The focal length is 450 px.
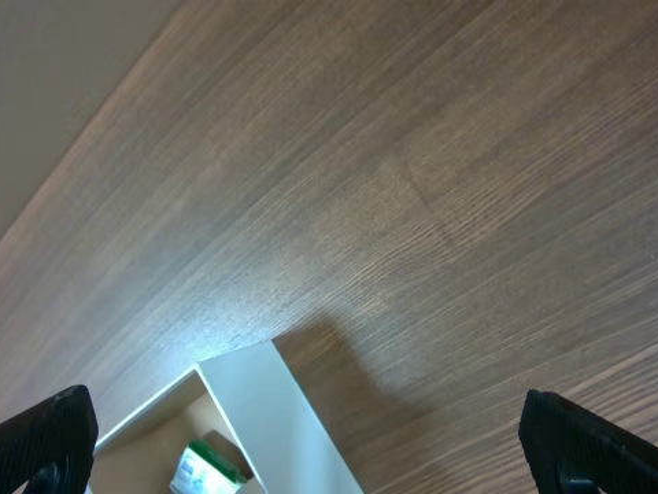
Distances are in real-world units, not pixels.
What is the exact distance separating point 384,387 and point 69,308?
406 mm

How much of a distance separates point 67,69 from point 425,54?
1.214ft

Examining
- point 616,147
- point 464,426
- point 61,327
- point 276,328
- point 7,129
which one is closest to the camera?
point 616,147

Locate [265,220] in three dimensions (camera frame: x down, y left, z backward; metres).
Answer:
(-0.025, 0.060, -0.420)

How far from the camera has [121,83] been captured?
1.663 feet

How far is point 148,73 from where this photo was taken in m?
0.488

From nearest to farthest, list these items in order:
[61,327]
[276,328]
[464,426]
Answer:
[464,426], [276,328], [61,327]

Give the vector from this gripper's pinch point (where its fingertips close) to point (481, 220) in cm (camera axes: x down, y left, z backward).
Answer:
(-5.5, -11.8, -24.4)

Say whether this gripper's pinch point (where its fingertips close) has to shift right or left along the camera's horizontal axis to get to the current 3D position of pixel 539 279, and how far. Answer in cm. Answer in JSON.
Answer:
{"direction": "right", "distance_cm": 15.4}

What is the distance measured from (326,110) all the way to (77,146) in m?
0.339

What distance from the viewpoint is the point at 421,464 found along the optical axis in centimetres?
35.5

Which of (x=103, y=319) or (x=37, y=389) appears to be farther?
(x=37, y=389)

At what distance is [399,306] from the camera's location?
0.365 meters

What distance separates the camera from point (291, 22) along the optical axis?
0.413 meters

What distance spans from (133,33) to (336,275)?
13.48 inches

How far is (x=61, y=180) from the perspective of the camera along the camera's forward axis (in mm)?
550

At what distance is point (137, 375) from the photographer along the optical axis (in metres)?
0.487

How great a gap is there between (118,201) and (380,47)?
0.334 meters

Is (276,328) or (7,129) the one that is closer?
(276,328)

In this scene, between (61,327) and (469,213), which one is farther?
(61,327)

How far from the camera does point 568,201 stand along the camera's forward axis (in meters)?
0.315

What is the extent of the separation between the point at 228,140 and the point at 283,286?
15.6cm

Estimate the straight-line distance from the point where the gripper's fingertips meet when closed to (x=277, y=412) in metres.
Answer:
0.282

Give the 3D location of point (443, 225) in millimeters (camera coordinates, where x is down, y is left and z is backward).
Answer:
(-17, -90, -352)

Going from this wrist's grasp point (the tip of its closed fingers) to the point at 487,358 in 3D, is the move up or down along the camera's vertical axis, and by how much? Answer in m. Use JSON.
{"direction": "down", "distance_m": 0.049}

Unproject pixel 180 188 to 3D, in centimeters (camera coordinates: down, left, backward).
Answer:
(-6.2, 15.7, -46.6)

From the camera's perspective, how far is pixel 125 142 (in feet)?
1.648
